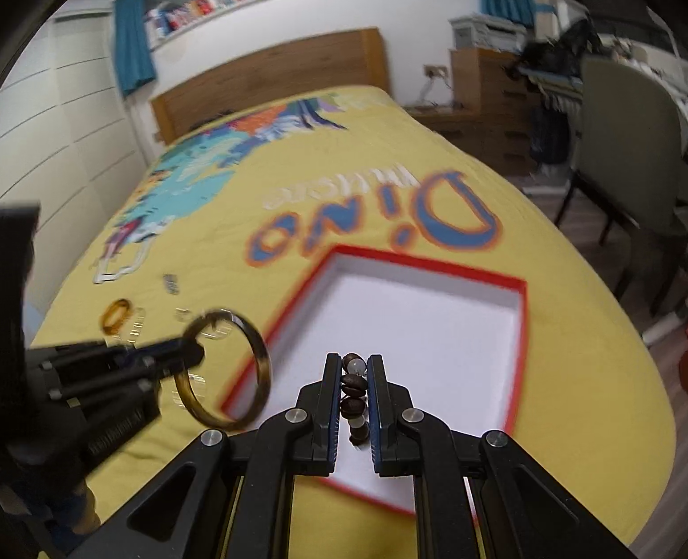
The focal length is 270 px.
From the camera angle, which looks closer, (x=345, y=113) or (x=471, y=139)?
(x=345, y=113)

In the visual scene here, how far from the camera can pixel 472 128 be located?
4.190 feet

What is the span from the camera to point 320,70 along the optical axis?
1308mm

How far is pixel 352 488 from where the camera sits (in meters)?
0.153

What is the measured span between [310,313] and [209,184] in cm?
62.0

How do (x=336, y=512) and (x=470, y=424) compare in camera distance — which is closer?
(x=336, y=512)

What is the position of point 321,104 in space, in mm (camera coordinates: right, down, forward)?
(-110, -828, 1108)

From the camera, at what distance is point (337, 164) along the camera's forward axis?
56.9 cm

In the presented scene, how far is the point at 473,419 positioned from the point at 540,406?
0.196 feet

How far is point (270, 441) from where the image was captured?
0.060m

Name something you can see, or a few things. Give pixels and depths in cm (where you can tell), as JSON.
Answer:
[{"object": "dark bead bracelet", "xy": [353, 390]}, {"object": "box", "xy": [414, 317], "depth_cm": 24.8}]

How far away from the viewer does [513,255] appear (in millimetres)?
279

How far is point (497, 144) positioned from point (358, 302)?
1608 mm

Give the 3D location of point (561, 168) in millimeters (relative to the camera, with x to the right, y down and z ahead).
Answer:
(1333, -714, 1194)

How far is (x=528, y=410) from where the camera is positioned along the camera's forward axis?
15.9 cm

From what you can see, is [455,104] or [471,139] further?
[455,104]

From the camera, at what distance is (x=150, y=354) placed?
123 mm

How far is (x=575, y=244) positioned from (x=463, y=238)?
3.659 ft
